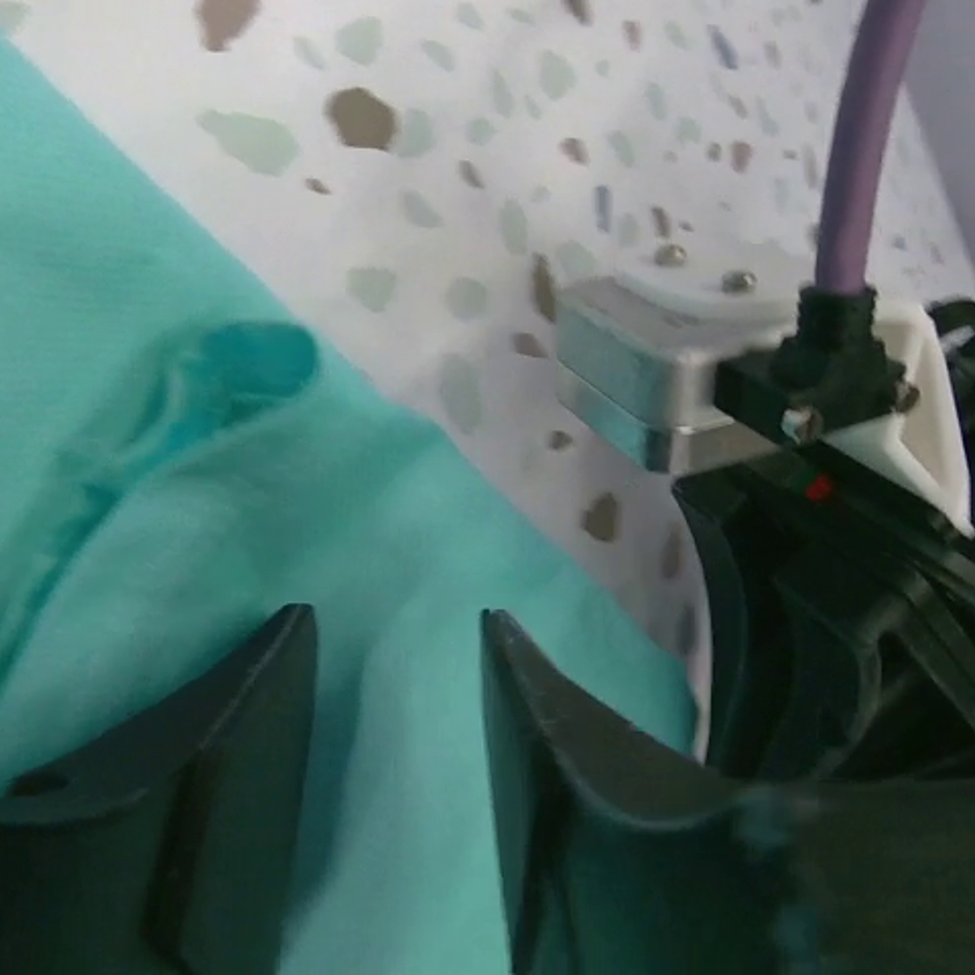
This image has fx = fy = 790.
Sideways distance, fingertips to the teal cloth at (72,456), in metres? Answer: My estimate is 0.051 metres left.
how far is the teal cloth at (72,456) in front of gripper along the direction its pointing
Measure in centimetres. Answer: Around 0.9 centimetres to go.
